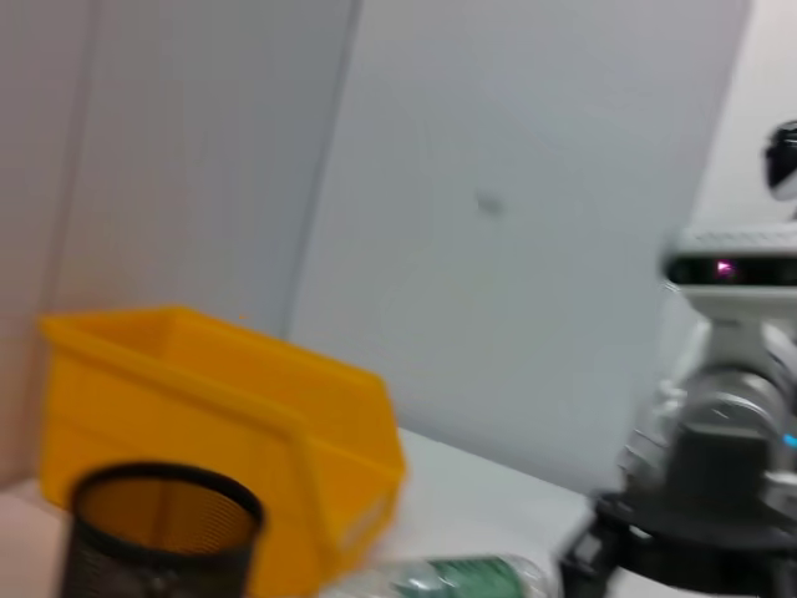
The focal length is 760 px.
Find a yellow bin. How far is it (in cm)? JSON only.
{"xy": [169, 383], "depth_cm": 44.4}
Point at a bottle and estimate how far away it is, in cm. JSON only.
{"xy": [491, 576], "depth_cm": 43.2}
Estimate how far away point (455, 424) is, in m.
0.85
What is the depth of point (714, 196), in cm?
227.9
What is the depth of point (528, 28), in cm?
80.3
